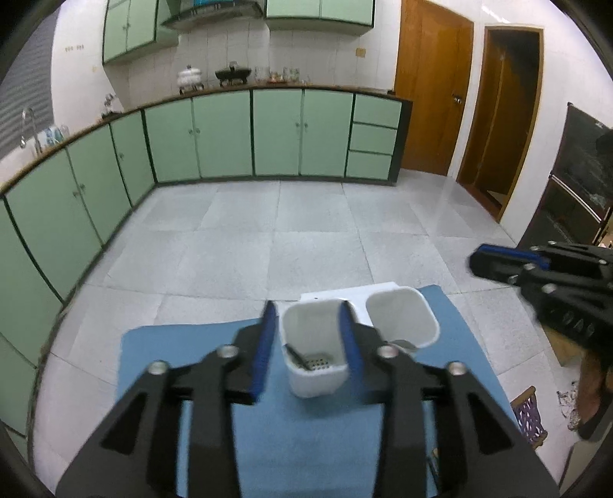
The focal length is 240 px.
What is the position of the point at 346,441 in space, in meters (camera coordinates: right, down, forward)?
(0.047, 0.226, 0.210)

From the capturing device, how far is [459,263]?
1.229 meters

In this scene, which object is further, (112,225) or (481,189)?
(481,189)

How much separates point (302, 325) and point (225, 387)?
16.5 centimetres

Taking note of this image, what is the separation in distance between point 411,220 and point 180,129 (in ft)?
6.243

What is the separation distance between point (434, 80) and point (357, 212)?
69.74 inches

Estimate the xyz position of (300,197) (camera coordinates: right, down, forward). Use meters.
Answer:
(-0.050, -0.399, 1.686)

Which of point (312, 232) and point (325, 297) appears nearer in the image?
point (325, 297)

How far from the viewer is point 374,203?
1.674 meters

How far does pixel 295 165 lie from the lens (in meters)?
1.800

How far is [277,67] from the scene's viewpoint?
65.00 inches

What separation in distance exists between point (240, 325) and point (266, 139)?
1647 millimetres

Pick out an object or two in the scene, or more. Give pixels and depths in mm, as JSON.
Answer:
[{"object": "blue mat", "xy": [161, 353], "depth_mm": 276}]

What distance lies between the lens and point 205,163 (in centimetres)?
172.7

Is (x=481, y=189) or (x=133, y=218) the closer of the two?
(x=133, y=218)

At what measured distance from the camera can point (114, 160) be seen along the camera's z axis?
1.134 metres

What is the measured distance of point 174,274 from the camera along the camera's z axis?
1.058m

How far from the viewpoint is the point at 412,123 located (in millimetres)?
2022
